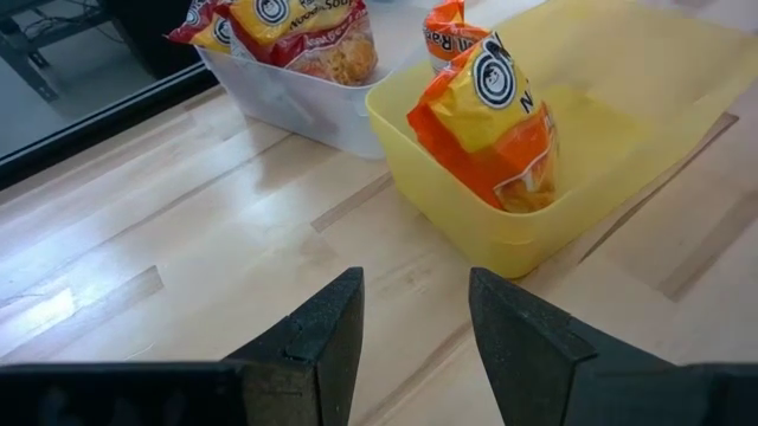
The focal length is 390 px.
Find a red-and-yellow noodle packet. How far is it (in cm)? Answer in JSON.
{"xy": [480, 122], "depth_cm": 16.5}
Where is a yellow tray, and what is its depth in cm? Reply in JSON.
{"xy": [637, 71], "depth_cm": 26.9}
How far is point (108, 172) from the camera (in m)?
0.327
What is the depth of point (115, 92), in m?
2.275
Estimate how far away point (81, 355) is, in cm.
21.9
